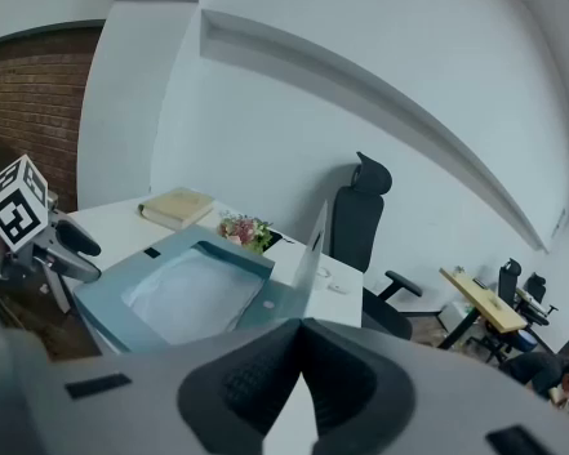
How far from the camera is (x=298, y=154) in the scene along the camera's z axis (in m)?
0.903

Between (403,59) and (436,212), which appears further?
(436,212)

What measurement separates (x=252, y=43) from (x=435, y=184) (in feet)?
4.308

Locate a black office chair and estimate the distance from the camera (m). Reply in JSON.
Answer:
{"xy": [367, 231], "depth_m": 0.990}

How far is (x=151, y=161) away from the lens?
66.6 centimetres

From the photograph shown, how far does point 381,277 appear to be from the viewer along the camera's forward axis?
1361 millimetres

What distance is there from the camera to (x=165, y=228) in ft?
1.713

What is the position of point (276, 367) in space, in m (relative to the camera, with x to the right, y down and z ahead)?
(-0.005, 0.068, 0.083)

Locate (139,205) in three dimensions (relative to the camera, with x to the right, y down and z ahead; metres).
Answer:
(-0.429, -0.061, 0.510)

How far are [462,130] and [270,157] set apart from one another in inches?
41.82

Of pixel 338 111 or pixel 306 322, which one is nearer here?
pixel 306 322

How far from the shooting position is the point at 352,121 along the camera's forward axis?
84.3 cm

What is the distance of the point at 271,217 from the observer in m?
1.050

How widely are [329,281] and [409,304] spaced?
168.2 cm

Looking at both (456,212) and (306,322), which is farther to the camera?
(456,212)

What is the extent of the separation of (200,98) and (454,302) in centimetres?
287.0

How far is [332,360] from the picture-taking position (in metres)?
0.077

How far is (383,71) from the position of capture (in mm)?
610
